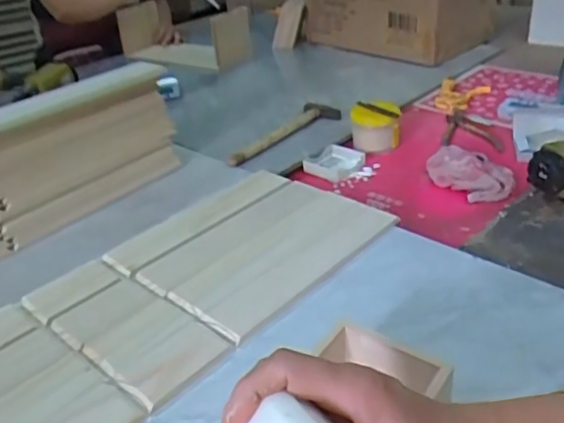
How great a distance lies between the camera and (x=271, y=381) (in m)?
0.274

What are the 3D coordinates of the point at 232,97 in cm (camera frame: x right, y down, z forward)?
(-10.3, -23.9, 117.5)

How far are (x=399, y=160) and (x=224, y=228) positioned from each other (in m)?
0.350

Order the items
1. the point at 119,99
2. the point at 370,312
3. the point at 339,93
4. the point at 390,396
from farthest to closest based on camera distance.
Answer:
1. the point at 339,93
2. the point at 119,99
3. the point at 370,312
4. the point at 390,396

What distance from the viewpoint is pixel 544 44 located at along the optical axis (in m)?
1.294

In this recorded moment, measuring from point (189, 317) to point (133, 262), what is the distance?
12.8cm

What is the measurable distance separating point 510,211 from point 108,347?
0.520 m

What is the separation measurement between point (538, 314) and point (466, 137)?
45.5 cm

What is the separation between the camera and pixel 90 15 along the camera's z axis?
1.439 metres

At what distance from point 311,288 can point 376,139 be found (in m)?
0.391

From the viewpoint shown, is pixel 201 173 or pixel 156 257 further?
pixel 201 173

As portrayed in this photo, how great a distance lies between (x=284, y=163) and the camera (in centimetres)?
86.5

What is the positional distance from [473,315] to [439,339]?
52 mm

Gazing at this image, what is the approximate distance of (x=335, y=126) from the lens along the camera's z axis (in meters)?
0.986

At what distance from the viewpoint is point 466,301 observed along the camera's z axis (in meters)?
0.561

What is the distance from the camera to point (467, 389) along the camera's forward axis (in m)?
0.472

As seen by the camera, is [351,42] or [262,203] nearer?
[262,203]

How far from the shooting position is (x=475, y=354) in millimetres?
495

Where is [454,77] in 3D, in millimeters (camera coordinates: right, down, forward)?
(372, -288, 1190)

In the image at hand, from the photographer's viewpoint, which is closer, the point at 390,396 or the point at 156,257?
the point at 390,396

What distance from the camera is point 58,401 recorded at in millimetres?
491

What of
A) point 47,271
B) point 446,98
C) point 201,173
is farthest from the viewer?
point 446,98

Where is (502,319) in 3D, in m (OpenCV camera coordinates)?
(0.214, 0.105, 0.536)
